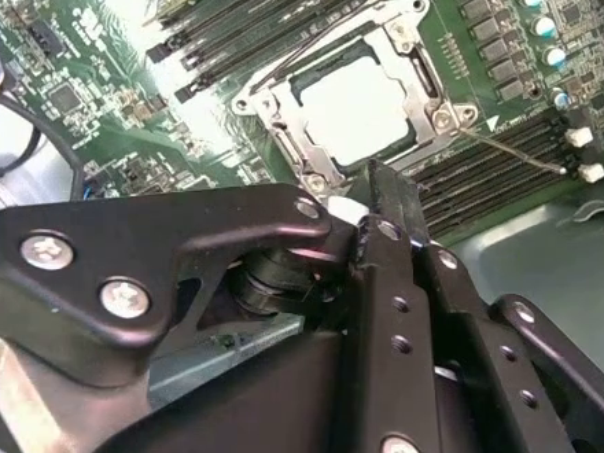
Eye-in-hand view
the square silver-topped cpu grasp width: 4.8cm.
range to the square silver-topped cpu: 25.7cm.
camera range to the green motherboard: 25.4cm.
